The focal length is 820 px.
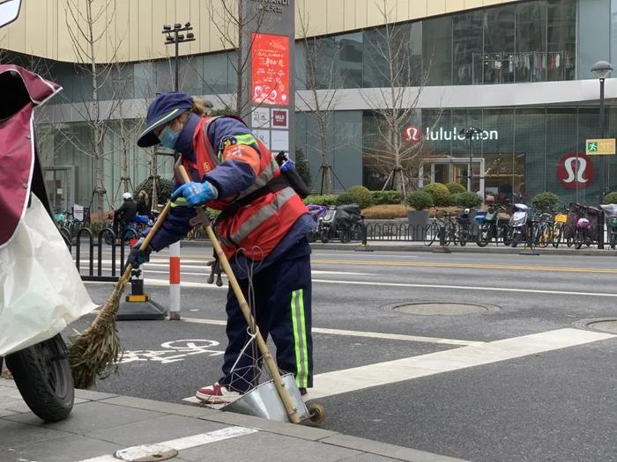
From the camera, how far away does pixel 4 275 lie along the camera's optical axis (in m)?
3.84

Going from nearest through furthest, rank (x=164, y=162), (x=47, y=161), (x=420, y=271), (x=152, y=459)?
(x=152, y=459) → (x=420, y=271) → (x=164, y=162) → (x=47, y=161)

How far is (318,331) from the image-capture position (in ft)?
27.4

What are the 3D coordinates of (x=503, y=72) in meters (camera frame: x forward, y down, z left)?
(43.16, -8.32, -10.24)

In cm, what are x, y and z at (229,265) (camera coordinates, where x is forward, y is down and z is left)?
(471, 20, 45)

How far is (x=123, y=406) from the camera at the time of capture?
15.8ft

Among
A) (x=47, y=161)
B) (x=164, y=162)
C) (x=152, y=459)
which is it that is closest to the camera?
(x=152, y=459)

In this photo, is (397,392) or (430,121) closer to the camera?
(397,392)

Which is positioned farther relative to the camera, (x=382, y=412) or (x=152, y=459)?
(x=382, y=412)

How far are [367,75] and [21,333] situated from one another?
138 ft

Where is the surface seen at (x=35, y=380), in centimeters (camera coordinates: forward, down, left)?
(430, 78, 143)

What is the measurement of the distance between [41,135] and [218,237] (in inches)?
1811

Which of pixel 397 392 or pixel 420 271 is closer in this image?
pixel 397 392

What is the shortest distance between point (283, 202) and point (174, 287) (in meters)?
4.66

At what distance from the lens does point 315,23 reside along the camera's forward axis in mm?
44656

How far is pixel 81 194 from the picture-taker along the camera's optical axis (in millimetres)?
52594

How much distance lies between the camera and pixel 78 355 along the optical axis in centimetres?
503

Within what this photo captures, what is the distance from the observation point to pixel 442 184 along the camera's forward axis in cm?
3994

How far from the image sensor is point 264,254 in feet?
15.8

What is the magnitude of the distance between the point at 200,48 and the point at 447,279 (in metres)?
36.0

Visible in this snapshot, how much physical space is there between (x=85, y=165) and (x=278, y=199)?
49.3m

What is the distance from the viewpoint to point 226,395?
505 cm

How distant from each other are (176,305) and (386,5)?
37.0 metres
